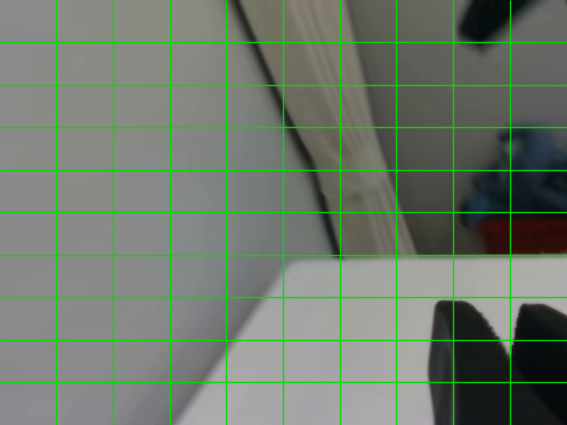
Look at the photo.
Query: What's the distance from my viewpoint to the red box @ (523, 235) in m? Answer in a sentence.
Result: I'd say 1.52 m.
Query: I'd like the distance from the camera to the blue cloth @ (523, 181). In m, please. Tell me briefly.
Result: Approximately 1.44 m.
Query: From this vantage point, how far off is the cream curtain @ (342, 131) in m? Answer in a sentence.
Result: That's 1.26 m.
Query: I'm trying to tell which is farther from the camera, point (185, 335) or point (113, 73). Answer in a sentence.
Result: Point (185, 335), it's more distant.
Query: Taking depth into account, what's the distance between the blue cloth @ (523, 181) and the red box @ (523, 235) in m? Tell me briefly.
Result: Roughly 0.17 m in a straight line.
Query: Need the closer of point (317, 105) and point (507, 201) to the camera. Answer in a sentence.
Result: That's point (317, 105).
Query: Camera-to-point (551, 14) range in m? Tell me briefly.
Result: Roughly 1.21 m.
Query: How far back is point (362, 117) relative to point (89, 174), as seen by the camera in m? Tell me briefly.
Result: Just about 0.52 m.
